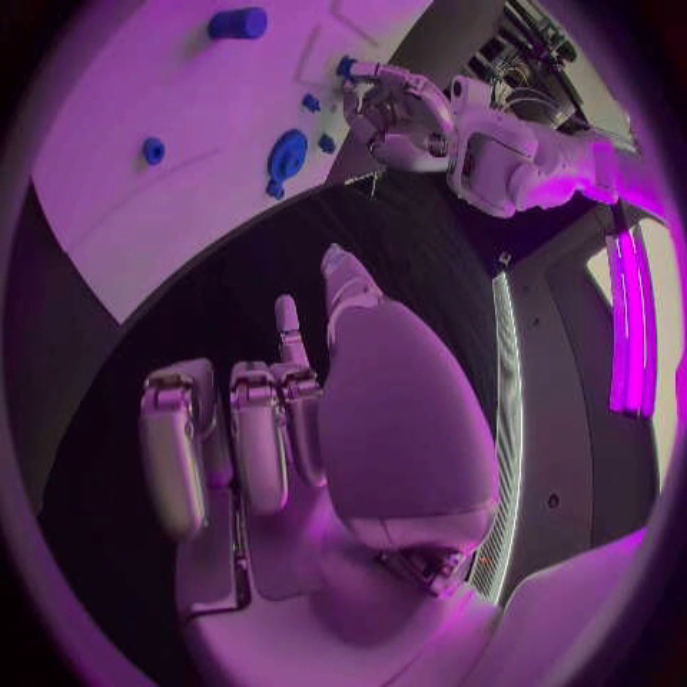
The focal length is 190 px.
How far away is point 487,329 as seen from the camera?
4.349ft

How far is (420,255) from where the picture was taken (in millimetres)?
1127

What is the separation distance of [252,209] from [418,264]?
1.090m

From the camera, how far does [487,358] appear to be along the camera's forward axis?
1.241 metres

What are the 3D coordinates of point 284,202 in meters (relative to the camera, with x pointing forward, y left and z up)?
(0.288, 0.090, 0.189)

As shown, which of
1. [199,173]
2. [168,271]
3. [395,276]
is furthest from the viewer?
[395,276]

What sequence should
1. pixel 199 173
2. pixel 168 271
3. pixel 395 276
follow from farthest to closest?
pixel 395 276
pixel 168 271
pixel 199 173

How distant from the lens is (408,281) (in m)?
1.019

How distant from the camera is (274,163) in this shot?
0.186 meters

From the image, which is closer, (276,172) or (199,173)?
(199,173)

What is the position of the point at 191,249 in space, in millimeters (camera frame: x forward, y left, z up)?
(178, 171, 87)

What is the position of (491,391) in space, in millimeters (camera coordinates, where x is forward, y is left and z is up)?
(1187, -1177, -299)

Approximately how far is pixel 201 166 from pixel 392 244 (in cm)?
107.4

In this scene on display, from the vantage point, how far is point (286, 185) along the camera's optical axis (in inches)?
10.14

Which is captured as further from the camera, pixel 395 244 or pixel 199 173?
pixel 395 244

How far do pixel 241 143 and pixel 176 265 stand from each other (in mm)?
129

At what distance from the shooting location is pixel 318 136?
22.2cm

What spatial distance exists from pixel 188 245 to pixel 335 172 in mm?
323

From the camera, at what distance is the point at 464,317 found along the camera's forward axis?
1199 mm

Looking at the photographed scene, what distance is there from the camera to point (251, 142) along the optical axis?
0.145m

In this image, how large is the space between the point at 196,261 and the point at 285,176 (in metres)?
0.144

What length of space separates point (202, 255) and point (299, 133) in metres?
0.172
